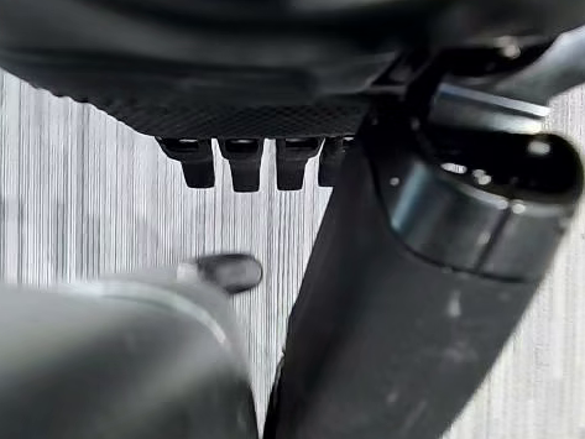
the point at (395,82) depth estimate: 5.7 centimetres
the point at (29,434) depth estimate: 8.3 centimetres
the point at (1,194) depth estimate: 53.4 centimetres
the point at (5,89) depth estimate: 54.4 centimetres
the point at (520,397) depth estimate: 67.5 centimetres
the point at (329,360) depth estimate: 6.1 centimetres
